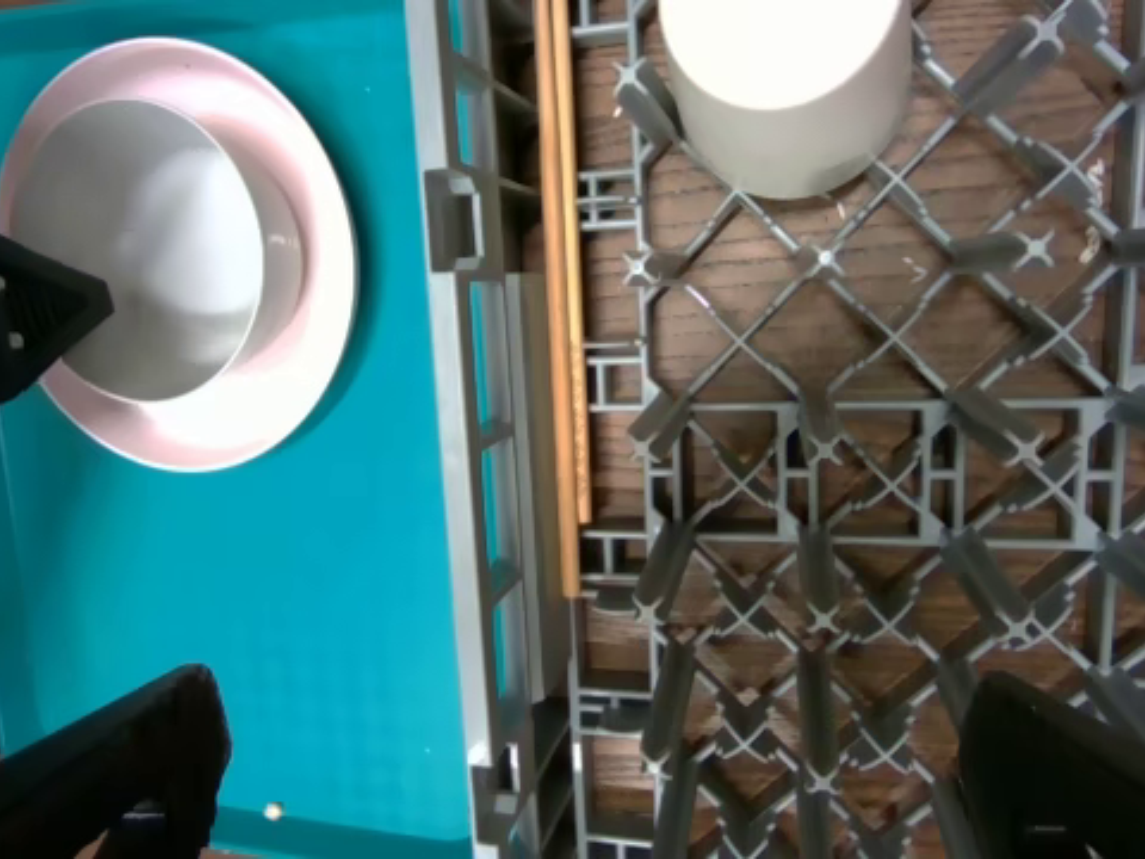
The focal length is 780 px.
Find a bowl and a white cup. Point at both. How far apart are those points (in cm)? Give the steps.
Bowl: pixel (149, 204), depth ~ 34.9 cm
White cup: pixel (790, 68), depth ~ 18.4 cm
Offset across the image ~ 24.8 cm
Depth offset = 34.9 - 18.4 = 16.5 cm
Straight-line distance = sqrt(offset across the image**2 + depth offset**2) = sqrt(24.8**2 + 16.5**2) = 29.8 cm
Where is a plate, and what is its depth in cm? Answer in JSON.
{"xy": [206, 430], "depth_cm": 36.2}
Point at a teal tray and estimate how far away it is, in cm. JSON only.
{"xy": [258, 571], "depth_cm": 37.9}
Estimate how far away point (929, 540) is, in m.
0.287
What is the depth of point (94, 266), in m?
0.348
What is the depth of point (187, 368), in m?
0.349
